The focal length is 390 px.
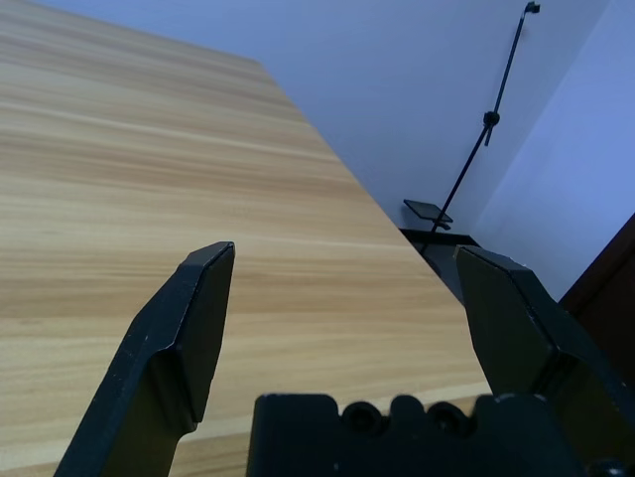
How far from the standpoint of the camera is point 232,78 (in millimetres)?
812

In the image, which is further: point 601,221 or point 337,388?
point 601,221

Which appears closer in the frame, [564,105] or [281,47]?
[281,47]

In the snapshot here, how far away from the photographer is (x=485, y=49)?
1360 millimetres

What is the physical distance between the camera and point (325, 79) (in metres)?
1.211

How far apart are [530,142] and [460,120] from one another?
38.0 cm

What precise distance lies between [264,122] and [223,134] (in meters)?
0.111

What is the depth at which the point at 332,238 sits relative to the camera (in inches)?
14.29

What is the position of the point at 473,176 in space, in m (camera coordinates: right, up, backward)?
(0.705, 0.261, -1.689)

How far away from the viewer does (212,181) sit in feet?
1.299

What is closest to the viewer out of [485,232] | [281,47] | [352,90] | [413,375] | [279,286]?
[413,375]

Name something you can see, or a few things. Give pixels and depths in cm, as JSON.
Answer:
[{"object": "thin black stand", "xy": [474, 149], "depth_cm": 157.7}]

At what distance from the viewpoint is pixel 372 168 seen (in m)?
1.468

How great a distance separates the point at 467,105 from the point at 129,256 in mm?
1485

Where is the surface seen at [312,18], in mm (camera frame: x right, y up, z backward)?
(3, 615, -1097)

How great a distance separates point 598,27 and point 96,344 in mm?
1871

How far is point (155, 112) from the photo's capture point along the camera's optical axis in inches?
20.39

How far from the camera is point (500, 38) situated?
1.359 metres
